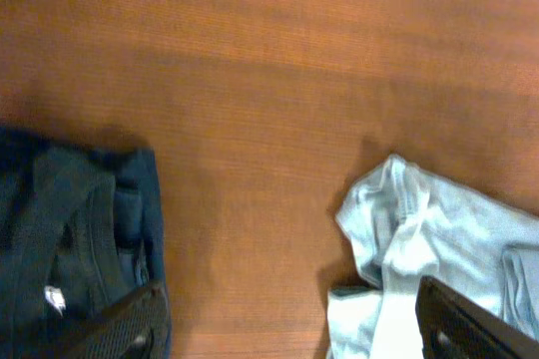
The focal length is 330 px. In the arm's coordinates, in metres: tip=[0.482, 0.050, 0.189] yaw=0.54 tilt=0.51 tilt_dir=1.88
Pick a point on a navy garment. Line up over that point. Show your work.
Navy garment: at (68, 215)
Where the gripper would land: (265, 225)
Gap right in the picture ≈ -0.127 m
Gap up in the picture ≈ 0.013 m
Picture right, in the arm's axes = (cos(yaw), sin(yaw)) = (cos(0.54), sin(0.54)) = (0.858, 0.514)
Picture up, in the arm's axes = (-sin(yaw), cos(yaw)) = (-0.514, 0.858)
Move = gap right × picture right + gap up × picture up = -0.127 × (0.858, 0.514) + 0.013 × (-0.514, 0.858) = (-0.116, -0.054) m
Goal = tip + move = (0.482, 0.050) + (-0.116, -0.054) = (0.366, -0.004) m
Distance to move = √((-0.116)² + (-0.054)²) = 0.128 m
Lined up before the move (within 0.02 m)? 0.128 ≥ 0.02, so no
